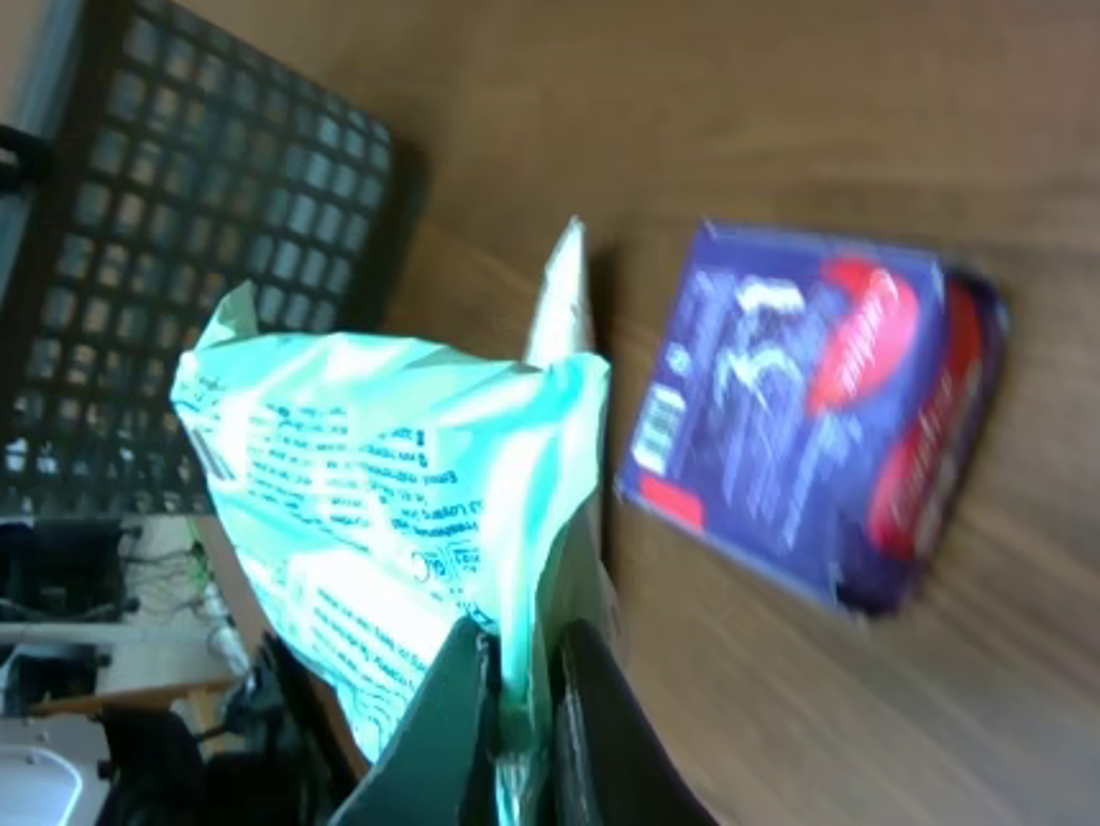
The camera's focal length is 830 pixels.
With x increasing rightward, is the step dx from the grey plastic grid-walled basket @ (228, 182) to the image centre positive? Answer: Yes
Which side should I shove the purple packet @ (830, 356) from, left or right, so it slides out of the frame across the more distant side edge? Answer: Right
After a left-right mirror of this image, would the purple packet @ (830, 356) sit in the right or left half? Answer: Left
